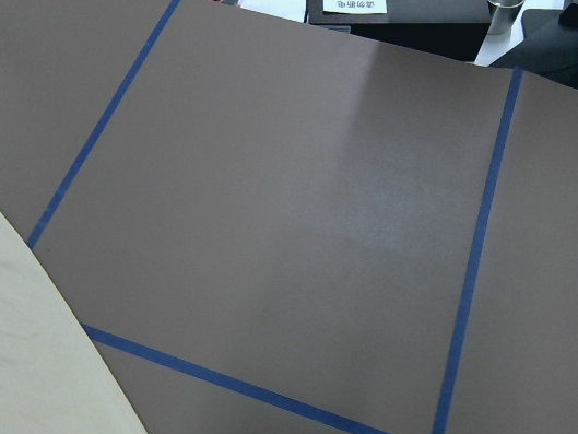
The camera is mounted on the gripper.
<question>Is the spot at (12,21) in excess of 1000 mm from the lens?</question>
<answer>No</answer>
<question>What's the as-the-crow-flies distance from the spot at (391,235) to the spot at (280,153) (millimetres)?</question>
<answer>140</answer>
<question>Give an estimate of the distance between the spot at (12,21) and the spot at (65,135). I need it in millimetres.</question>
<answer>187</answer>
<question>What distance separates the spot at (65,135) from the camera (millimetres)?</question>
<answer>532</answer>
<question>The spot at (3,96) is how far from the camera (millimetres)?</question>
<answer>555</answer>
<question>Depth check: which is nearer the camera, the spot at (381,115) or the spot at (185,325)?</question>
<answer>spot at (185,325)</answer>
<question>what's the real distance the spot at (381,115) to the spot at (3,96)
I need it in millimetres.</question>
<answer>410</answer>
